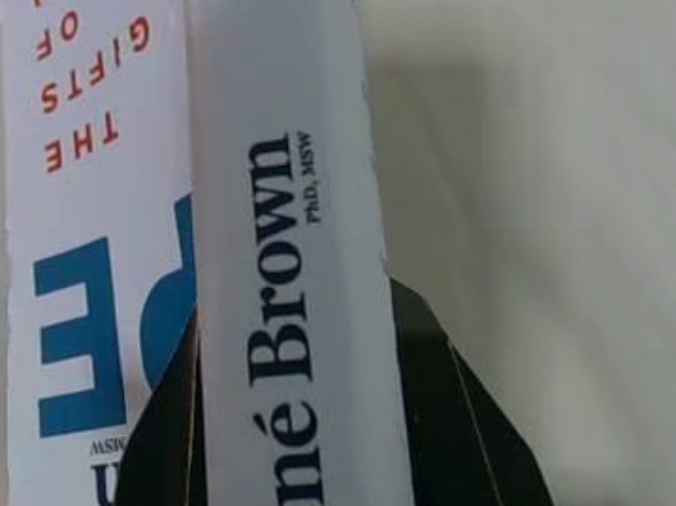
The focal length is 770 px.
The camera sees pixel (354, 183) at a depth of 2.7 inches.
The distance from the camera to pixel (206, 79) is 2.8 inches.
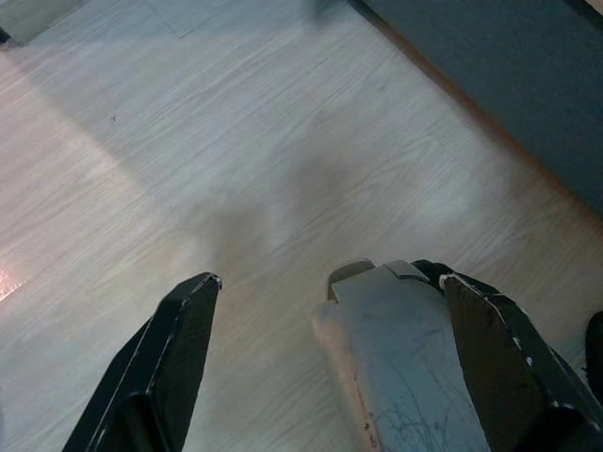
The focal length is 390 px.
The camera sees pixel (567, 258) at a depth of 19.6 inches.
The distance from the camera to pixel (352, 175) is 21.4 inches.
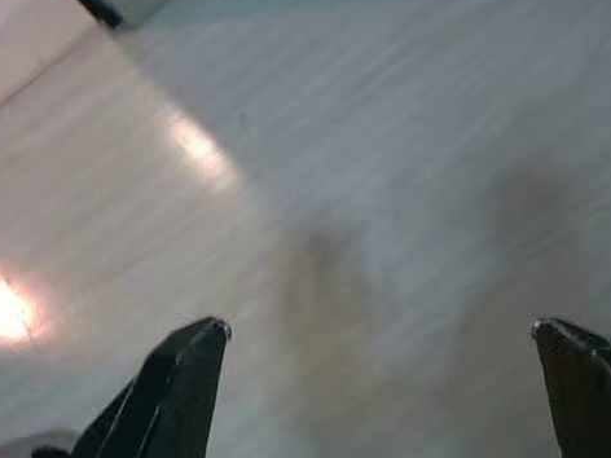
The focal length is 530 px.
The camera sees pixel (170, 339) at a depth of 3.8 inches.
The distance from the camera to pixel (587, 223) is 20.0 inches.
